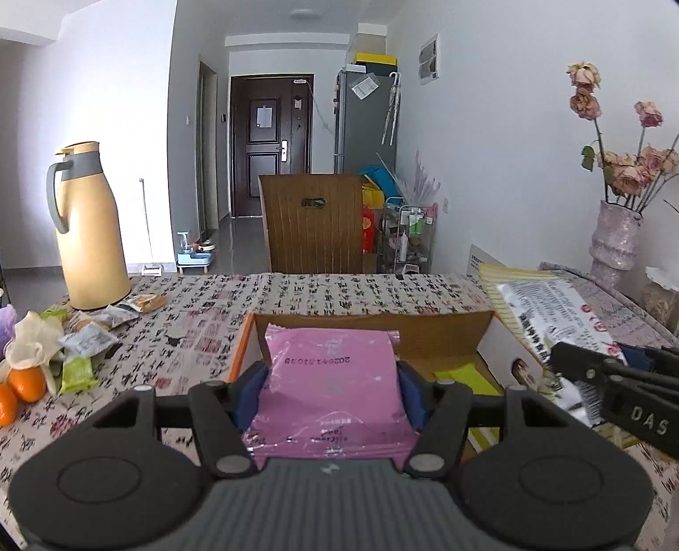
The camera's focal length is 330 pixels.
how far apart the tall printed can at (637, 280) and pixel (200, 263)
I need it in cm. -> no tall printed can visible
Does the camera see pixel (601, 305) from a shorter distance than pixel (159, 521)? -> no
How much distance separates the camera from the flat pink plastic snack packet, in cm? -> 13.2
